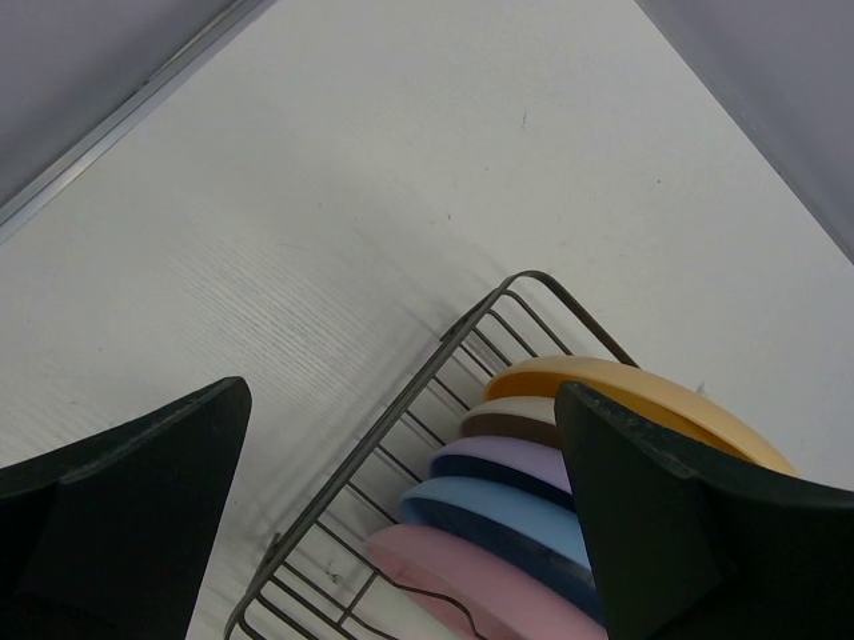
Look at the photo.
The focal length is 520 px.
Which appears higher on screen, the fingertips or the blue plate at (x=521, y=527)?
the fingertips
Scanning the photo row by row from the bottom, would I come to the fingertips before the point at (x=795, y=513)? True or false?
false
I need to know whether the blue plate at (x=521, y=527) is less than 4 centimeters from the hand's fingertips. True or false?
false
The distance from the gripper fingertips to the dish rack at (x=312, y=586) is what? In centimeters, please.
around 24.1 centimeters
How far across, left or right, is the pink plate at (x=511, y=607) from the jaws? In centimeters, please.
right: 4.1 centimeters
